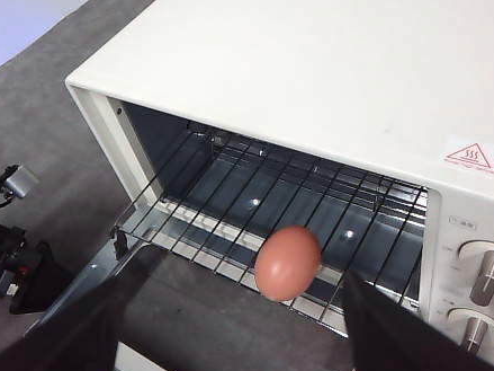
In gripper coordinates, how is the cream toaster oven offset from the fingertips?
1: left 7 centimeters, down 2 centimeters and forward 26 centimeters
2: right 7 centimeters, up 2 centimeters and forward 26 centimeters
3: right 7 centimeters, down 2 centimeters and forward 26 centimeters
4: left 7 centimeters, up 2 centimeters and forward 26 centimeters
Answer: 2
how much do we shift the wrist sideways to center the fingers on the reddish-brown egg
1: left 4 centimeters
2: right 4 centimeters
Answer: 2
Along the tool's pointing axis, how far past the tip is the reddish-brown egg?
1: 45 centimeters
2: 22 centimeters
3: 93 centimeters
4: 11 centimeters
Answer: 2
